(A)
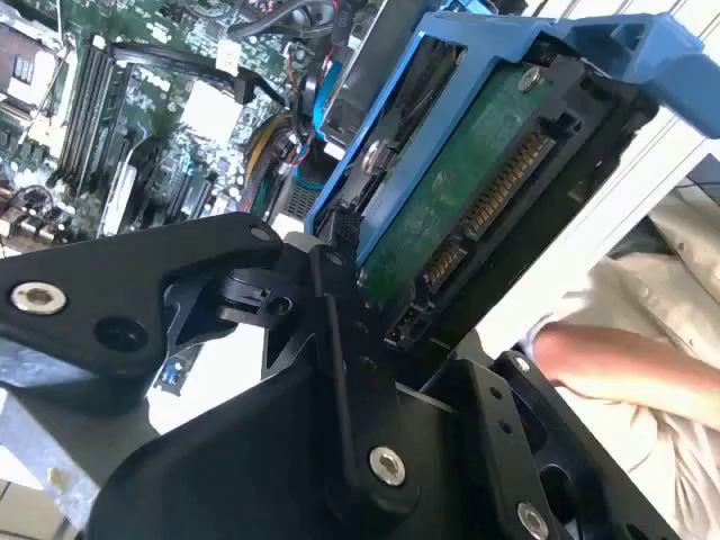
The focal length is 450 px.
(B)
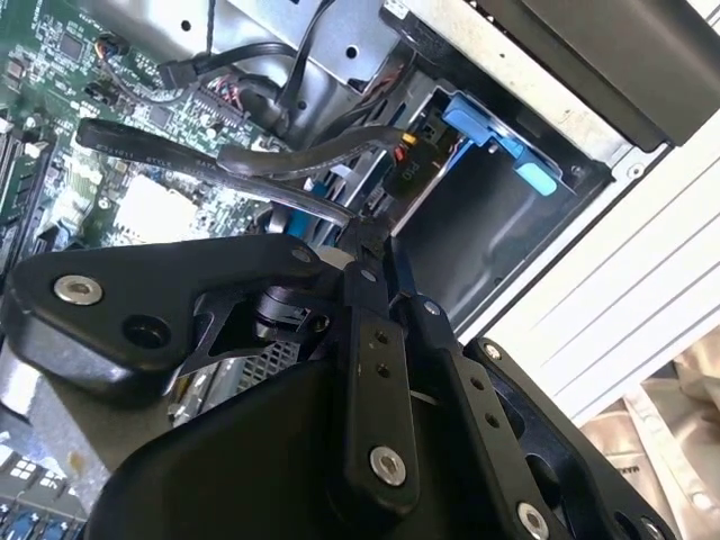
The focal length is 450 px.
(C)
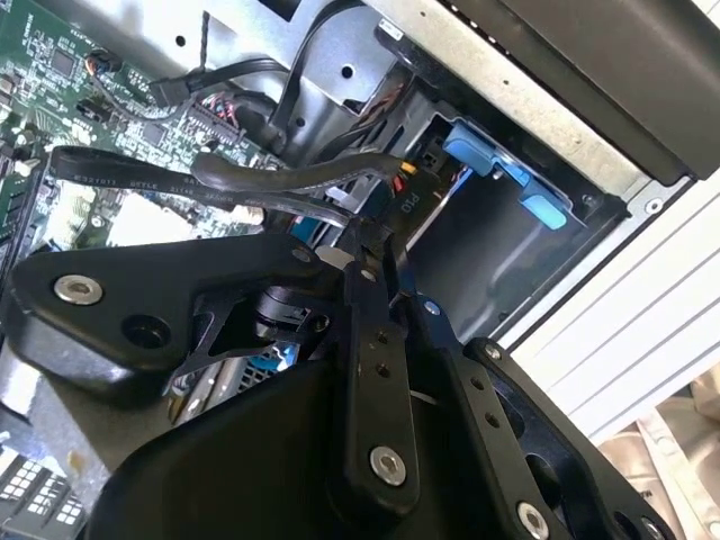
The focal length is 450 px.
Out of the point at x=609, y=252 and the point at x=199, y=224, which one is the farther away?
The point at x=199, y=224
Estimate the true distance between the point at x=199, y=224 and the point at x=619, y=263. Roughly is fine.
31 centimeters
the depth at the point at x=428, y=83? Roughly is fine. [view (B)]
16 centimeters
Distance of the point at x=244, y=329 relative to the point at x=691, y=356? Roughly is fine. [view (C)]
42 centimeters
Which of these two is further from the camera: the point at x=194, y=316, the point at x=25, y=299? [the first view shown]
The point at x=194, y=316
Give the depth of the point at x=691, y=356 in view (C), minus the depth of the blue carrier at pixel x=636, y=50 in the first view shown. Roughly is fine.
30 centimeters
